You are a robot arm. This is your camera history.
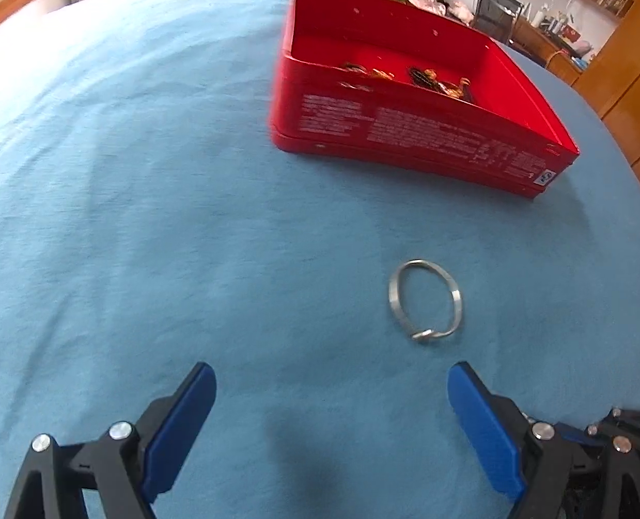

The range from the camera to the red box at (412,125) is 18.9 cm.
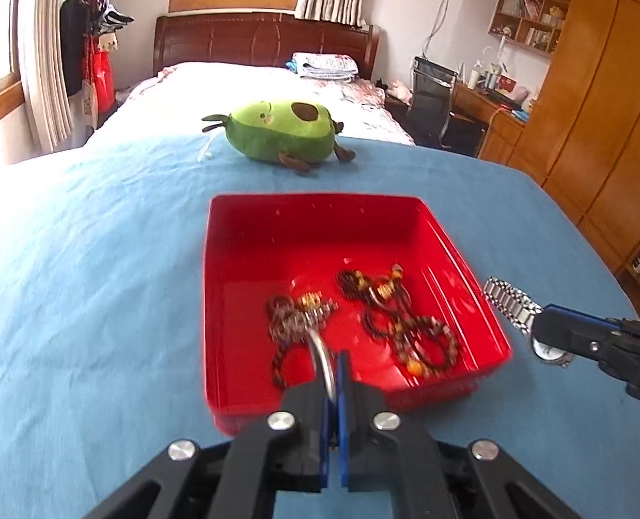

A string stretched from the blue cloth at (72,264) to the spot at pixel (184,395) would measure 23.8 cm.
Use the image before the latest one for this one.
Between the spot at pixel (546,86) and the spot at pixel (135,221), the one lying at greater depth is the spot at pixel (546,86).
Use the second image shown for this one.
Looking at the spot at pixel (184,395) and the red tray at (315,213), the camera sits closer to the spot at pixel (184,395).
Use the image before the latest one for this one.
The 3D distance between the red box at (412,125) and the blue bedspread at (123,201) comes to 19.0 cm.
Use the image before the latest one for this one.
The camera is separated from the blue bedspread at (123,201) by 16.9 cm.
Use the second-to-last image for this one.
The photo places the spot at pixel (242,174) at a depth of 19.4 cm.
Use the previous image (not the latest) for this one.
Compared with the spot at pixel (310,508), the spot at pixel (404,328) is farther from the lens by 5.1 cm.
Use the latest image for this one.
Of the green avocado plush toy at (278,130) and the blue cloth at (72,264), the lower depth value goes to the blue cloth.
